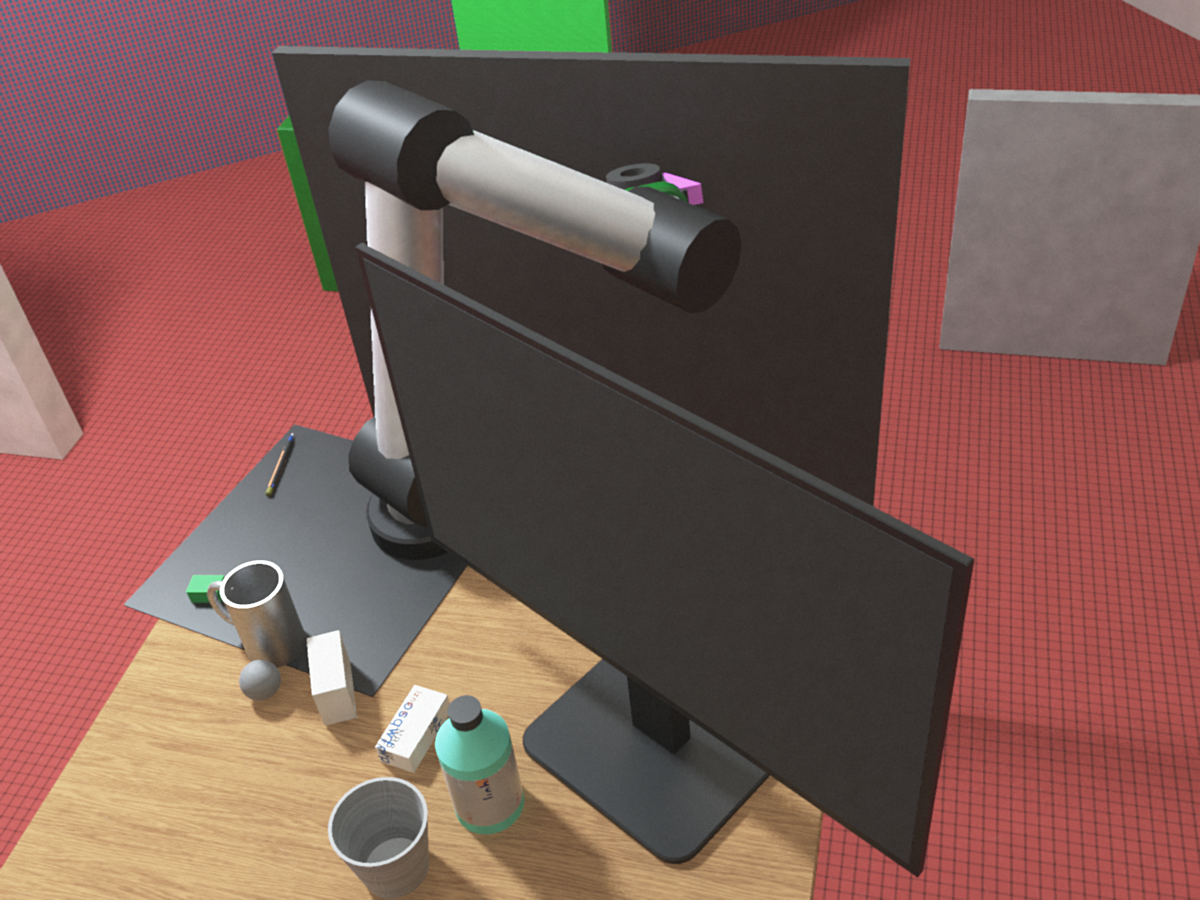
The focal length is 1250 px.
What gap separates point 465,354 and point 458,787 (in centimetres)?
39.9

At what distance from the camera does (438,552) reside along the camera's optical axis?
145.0cm

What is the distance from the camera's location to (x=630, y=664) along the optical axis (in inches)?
45.40

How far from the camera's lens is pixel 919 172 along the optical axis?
3493mm

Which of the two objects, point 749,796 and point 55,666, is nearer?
point 749,796

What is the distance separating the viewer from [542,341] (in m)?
0.956

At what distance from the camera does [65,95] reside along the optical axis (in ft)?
11.783

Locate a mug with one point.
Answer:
(262, 621)

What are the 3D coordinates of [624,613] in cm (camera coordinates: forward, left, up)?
(110.5, -2.2, -14.5)

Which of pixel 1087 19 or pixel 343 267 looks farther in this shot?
pixel 1087 19

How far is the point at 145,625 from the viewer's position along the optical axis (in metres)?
2.485

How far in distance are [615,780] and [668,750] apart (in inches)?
2.39

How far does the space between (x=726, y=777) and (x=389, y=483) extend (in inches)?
19.42

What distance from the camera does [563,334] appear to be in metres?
1.777

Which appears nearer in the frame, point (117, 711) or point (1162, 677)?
point (117, 711)

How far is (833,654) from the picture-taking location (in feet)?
2.973

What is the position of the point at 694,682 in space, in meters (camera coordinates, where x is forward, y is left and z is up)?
(1.083, -0.082, -0.202)

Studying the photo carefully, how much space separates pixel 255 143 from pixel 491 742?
3178 millimetres
